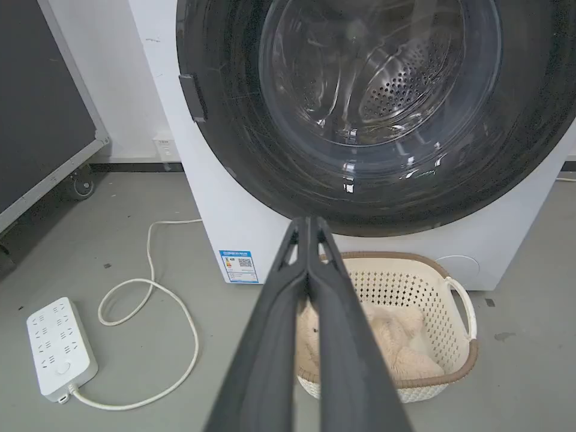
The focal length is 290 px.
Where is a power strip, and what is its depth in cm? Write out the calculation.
Position in the image: (63, 359)
Opposite edges: (33, 361), (87, 341)
Apparent size = sqrt((87 - 33)^2 + (361 - 341)^2) = 58 px
True size ≈ 10.8 cm
Depth = focal length * true size / apparent size = 290 * 10.8 / 58 = 54.0 cm
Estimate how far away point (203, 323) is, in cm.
63.6
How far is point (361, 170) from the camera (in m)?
0.479
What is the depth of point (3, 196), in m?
0.726
